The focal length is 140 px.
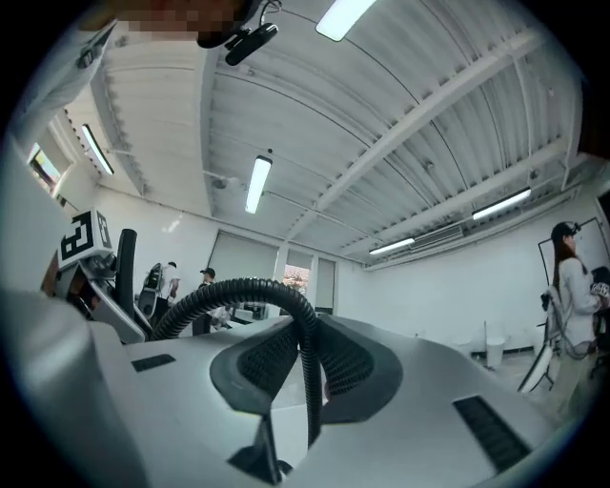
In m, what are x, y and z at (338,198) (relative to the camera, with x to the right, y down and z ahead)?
(0.504, -0.804, 2.315)

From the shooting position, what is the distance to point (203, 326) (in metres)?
1.957

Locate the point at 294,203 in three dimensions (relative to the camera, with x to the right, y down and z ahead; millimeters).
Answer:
(-230, -677, 2192)

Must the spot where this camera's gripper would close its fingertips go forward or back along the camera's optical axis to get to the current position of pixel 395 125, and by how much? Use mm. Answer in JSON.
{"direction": "forward", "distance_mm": 968}

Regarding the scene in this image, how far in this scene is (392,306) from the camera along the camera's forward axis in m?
3.694

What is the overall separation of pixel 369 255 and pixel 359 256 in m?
0.317

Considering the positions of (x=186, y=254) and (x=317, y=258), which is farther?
(x=317, y=258)

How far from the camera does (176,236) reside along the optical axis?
2.551 m

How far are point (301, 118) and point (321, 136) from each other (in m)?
0.296

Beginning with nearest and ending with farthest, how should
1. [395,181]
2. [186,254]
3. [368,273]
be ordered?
1. [395,181]
2. [186,254]
3. [368,273]

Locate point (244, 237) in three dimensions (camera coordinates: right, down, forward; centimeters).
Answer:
(-159.2, -22.0, 338.6)

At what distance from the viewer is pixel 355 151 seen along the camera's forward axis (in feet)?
4.858

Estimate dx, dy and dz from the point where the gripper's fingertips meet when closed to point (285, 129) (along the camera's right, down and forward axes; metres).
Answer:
(-0.249, -1.349, 1.210)

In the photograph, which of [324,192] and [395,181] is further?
[324,192]

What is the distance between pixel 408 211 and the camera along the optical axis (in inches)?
90.83

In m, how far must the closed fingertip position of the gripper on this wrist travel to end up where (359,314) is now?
4.772

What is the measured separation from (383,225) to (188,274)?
4270 millimetres

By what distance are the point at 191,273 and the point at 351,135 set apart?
11.946 feet

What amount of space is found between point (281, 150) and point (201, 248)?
2.673 m

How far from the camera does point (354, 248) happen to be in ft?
12.404

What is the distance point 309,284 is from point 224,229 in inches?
101.28

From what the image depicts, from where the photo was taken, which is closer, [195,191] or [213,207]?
[195,191]

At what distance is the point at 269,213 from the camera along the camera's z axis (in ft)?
9.544

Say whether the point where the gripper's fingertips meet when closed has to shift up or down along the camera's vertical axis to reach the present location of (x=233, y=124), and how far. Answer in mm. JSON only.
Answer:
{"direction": "up", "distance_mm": 1455}

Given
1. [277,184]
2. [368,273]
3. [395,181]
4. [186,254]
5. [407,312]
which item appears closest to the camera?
[395,181]

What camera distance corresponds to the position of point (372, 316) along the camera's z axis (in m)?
4.153

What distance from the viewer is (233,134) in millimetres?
1361
